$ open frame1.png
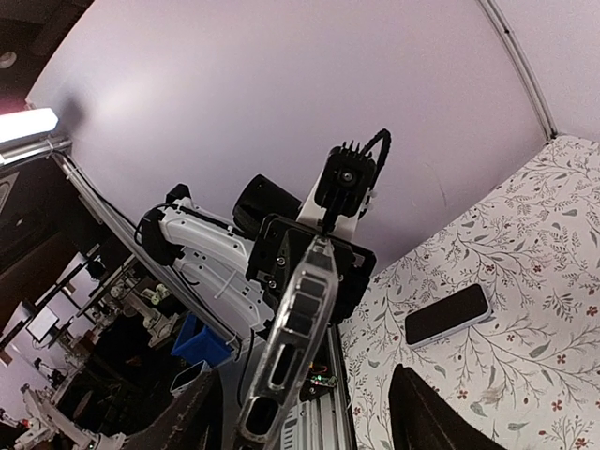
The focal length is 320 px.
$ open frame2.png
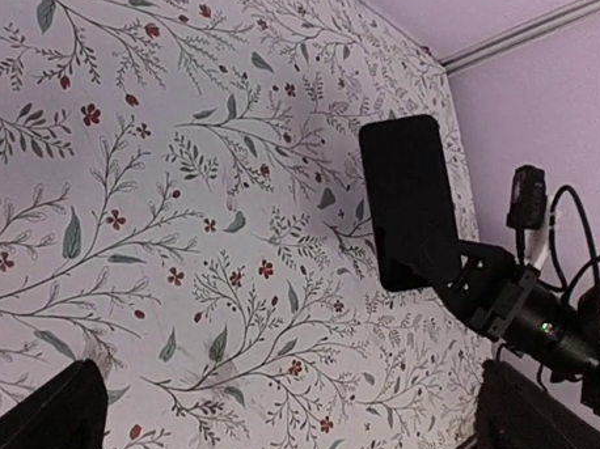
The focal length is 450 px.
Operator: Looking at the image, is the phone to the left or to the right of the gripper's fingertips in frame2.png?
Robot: Right
